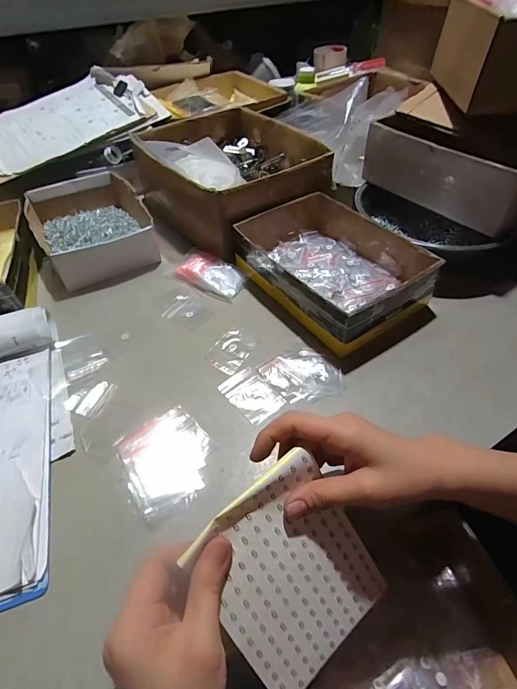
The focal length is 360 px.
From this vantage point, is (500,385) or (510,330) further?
(510,330)

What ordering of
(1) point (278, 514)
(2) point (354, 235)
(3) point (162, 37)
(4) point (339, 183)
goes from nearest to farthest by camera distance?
(1) point (278, 514), (2) point (354, 235), (4) point (339, 183), (3) point (162, 37)

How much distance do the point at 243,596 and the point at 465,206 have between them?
0.547m

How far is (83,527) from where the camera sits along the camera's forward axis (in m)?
0.325

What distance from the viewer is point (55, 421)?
396mm

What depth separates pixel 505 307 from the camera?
509 mm

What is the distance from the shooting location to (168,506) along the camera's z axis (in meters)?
0.337

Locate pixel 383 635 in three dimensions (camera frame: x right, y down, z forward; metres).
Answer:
(0.133, 0.309, 0.382)

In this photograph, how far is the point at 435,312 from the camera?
0.510 metres

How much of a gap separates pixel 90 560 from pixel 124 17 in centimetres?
107.0

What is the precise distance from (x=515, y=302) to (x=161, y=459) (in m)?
0.520

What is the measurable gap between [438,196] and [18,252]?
0.617 metres

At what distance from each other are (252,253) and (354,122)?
0.364m

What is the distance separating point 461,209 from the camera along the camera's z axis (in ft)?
1.688

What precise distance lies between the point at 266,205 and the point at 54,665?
22.30 inches

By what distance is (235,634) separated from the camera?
0.260 m

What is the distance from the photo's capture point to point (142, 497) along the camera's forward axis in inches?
13.46

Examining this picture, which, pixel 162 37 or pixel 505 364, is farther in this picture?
pixel 162 37

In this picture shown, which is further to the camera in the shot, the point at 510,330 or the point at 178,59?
the point at 178,59

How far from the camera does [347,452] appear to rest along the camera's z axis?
274mm

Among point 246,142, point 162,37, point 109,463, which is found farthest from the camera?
point 162,37

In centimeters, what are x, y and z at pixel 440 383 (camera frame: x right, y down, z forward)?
(22.2, 4.8, 44.0)

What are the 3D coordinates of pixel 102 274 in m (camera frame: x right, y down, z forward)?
(-0.246, -0.111, 0.566)
